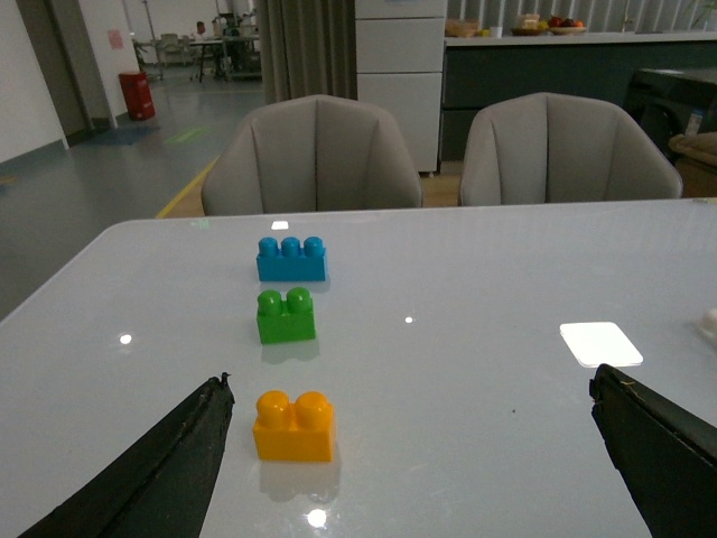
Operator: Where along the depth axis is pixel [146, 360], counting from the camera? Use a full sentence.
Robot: The distance from the camera to pixel [146, 360] comes out to 0.510 m.
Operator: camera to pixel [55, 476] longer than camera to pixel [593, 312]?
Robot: no
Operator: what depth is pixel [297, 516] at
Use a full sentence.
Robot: The range from the camera to pixel [297, 516] is 0.340 m.
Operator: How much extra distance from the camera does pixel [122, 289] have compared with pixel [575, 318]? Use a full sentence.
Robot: In this image, pixel [122, 289] is behind pixel [575, 318] by roughly 0.102 m.
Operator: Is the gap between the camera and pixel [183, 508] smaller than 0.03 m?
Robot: no
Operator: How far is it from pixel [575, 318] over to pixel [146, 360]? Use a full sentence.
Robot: The real-world distance between pixel [575, 318] and pixel [146, 360] is approximately 0.515 m.
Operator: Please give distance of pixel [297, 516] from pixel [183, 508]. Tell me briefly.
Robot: Straight-line distance, pixel [297, 516] to pixel [183, 508]: 0.298 m.
